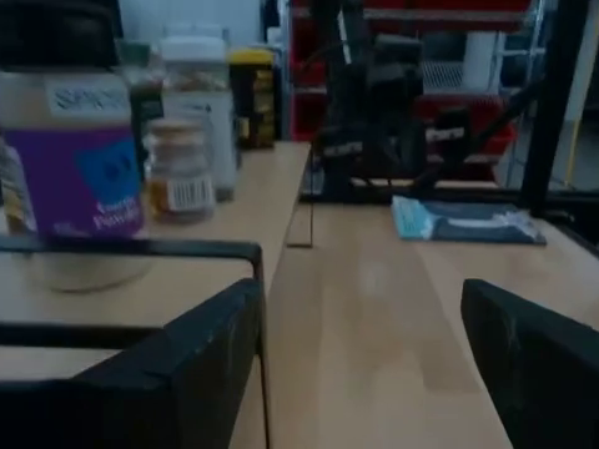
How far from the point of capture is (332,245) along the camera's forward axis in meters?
0.579

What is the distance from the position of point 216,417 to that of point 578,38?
787 millimetres

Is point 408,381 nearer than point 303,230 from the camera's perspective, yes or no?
Yes

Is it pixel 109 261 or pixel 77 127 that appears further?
pixel 109 261

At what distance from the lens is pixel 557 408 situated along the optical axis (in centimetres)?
6.7

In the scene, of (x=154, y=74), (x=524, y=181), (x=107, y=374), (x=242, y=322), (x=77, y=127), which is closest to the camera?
(x=107, y=374)

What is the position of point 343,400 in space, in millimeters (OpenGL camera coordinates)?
(34, -135, -305)

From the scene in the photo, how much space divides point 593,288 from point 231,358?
1.698 ft

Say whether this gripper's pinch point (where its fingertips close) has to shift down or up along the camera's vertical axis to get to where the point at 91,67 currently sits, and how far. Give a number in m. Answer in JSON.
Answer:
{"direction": "up", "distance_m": 0.079}

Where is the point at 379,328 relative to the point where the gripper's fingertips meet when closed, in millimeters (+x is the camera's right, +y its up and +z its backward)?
(61, -82, -281)

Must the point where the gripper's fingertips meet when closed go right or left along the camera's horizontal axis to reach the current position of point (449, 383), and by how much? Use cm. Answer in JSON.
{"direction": "right", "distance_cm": 10.5}

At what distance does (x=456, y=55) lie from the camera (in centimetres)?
230.3

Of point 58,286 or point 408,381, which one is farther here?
point 408,381

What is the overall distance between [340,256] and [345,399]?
0.255 meters

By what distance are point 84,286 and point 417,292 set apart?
1.176 feet

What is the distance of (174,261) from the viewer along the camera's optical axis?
0.207m

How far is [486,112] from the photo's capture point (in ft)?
5.914

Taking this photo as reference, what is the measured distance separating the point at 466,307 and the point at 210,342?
6.6 centimetres

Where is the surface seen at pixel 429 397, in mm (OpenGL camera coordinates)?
(101, -134, -305)

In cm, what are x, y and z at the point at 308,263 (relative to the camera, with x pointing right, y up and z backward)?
(1.3, -5.1, -52.4)

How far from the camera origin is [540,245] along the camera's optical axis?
0.572 metres

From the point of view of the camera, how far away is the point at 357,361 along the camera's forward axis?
348 millimetres

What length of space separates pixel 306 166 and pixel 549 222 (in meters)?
0.485

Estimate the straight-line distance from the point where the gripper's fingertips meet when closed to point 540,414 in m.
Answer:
0.049

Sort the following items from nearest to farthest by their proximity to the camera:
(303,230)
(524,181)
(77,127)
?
(77,127)
(303,230)
(524,181)

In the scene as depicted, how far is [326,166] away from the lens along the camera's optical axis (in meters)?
0.517

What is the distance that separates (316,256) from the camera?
544mm
